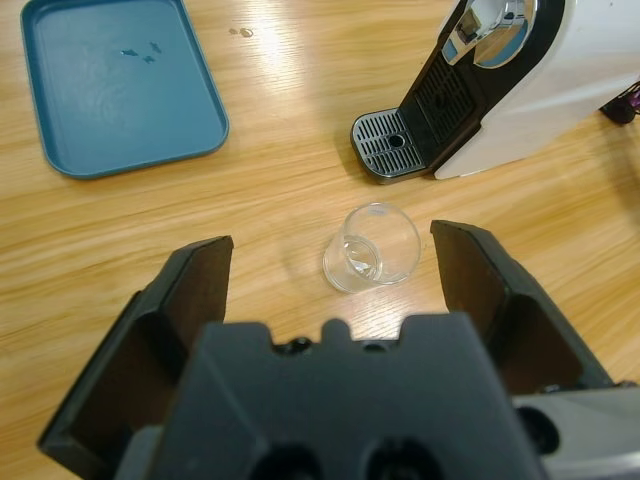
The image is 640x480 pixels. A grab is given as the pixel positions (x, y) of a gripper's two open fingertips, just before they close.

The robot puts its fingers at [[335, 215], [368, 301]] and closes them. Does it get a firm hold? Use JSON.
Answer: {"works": true}

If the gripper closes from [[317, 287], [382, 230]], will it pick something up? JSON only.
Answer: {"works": false, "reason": "finger_hits_object"}

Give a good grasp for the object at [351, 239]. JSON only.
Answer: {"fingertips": [[335, 221], [387, 293]]}

